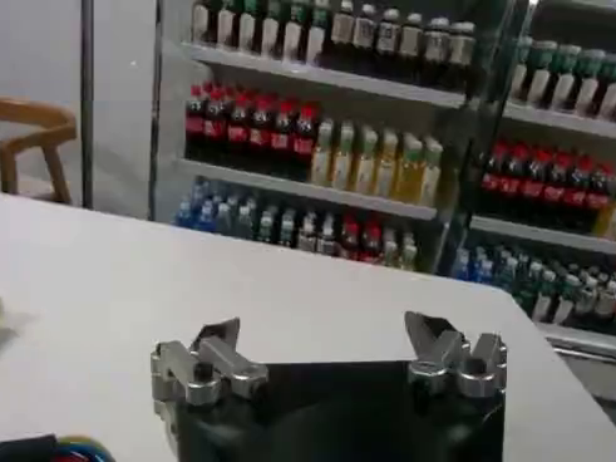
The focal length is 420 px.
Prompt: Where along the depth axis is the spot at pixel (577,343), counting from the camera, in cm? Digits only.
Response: 135.9

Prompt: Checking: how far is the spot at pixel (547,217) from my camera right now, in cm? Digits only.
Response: 136.6

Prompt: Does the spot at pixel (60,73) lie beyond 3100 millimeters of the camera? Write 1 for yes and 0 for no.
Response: 0

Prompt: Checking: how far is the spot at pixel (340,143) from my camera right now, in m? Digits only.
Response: 1.336

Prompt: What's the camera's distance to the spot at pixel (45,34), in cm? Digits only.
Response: 187.7

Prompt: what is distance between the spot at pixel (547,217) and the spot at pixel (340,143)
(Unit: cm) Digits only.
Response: 73.5

